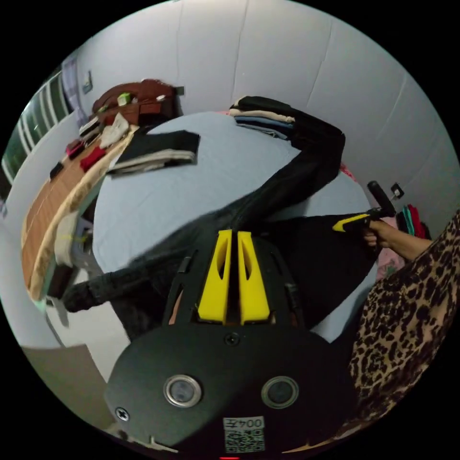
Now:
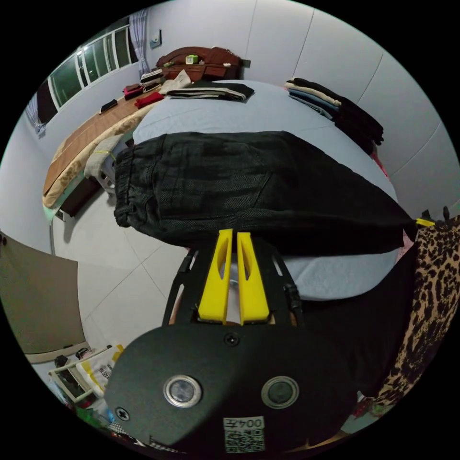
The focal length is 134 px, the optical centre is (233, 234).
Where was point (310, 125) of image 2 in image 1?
[271, 165]
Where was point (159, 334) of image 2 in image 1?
on the gripper
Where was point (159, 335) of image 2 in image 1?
on the gripper
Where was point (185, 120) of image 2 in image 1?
[124, 217]
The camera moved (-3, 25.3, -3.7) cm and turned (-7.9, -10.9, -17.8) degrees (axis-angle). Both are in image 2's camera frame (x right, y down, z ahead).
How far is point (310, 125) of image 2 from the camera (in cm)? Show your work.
Same point in image 1: (271, 165)
Lens distortion: too large to triangulate
Depth ≈ 46.7 cm
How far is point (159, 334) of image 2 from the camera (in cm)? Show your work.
Same point in image 1: it moves with the camera, so can't triangulate
Depth ≈ 4.4 cm
